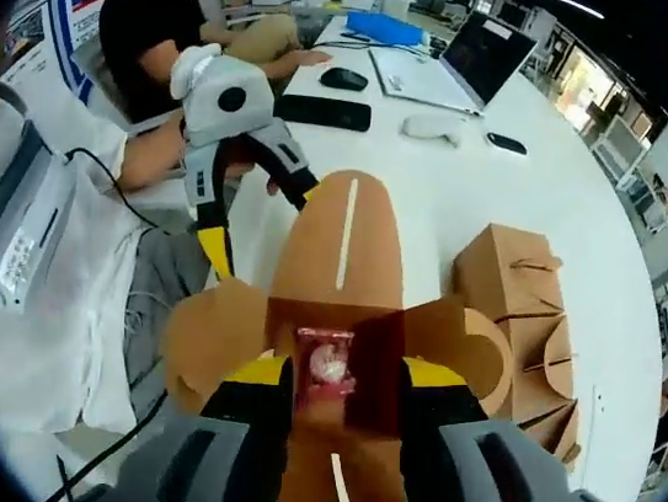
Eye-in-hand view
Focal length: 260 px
| more distant of the point at x=555, y=229 / the point at x=324, y=362 | The point at x=555, y=229 |
| the point at x=345, y=386 z distance from camera | 205 mm |
| nearer of the point at x=218, y=47 and the point at x=169, y=374 | The point at x=169, y=374 |
| the point at x=305, y=265 z-depth | 166 mm |
